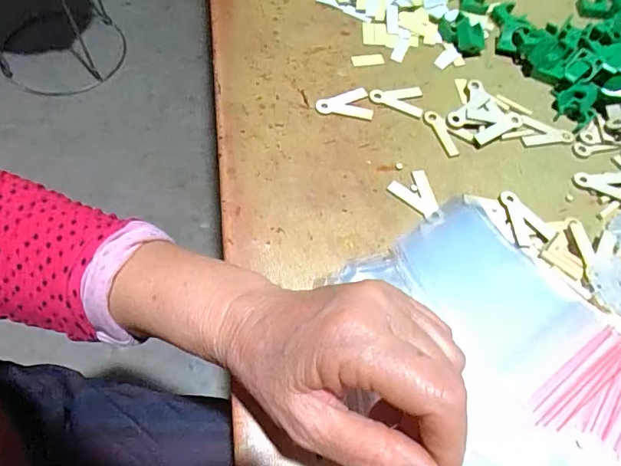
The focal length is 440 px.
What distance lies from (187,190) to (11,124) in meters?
0.496

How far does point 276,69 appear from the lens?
37.4 centimetres

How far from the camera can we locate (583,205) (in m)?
0.337

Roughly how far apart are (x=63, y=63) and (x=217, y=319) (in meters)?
1.359

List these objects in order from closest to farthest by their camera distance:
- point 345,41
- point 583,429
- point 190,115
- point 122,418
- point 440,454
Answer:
1. point 440,454
2. point 583,429
3. point 122,418
4. point 345,41
5. point 190,115

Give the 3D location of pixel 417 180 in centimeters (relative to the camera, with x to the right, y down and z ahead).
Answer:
(8.1, -4.0, 33.5)

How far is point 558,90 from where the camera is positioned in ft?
1.257

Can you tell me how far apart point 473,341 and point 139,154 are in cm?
102.0

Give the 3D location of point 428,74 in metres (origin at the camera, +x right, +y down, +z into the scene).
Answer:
(0.103, -0.138, 0.387)

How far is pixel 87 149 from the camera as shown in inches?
43.66

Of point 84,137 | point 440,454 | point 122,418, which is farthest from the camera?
point 84,137

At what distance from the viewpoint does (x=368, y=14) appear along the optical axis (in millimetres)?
411

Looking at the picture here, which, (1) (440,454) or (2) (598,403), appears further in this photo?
(2) (598,403)

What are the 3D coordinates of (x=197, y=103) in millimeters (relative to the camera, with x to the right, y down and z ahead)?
(-310, -354, 1216)

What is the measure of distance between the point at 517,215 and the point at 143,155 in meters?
0.990

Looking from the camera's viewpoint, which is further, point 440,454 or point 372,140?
point 372,140

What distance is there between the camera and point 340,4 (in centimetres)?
41.6

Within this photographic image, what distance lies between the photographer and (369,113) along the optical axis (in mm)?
361

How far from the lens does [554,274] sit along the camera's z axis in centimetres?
30.4

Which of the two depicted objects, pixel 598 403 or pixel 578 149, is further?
pixel 578 149

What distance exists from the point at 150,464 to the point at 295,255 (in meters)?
0.182

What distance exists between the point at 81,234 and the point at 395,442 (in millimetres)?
218

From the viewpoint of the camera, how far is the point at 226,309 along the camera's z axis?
22.8cm
